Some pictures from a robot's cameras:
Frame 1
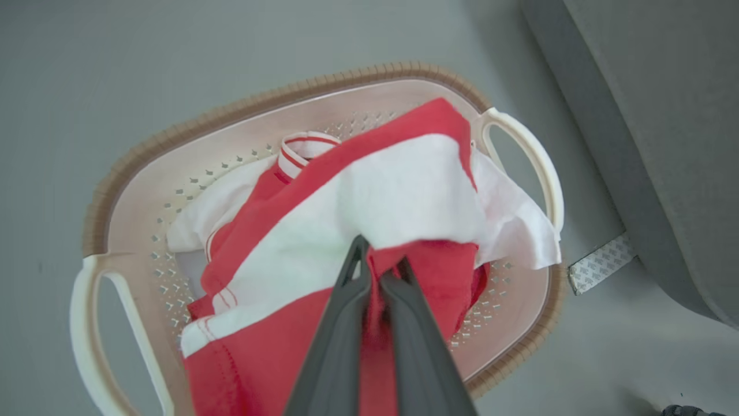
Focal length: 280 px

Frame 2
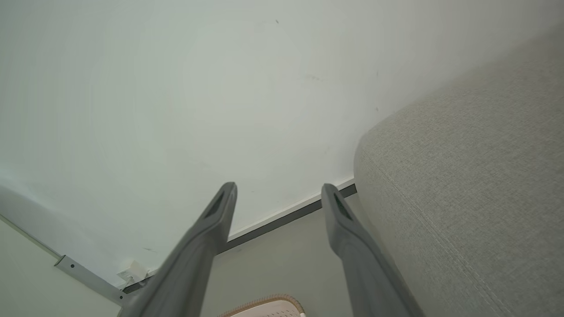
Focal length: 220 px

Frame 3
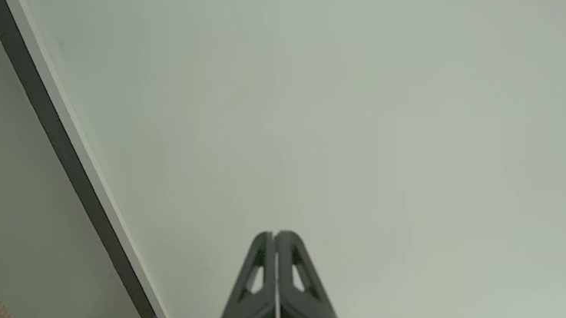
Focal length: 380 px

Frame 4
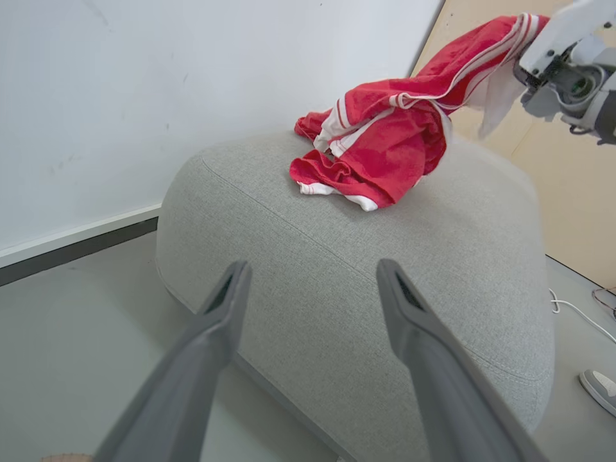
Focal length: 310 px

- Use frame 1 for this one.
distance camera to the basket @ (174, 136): 17.9 centimetres
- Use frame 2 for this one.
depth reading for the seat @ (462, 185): 22.7 centimetres
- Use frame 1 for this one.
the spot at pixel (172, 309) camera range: 20.1 centimetres
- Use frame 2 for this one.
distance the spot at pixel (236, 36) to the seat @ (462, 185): 56.7 centimetres
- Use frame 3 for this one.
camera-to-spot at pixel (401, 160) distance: 67.1 centimetres
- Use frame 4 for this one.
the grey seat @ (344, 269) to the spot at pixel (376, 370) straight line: 11.4 centimetres
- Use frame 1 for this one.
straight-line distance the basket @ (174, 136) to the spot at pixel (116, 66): 26.6 centimetres
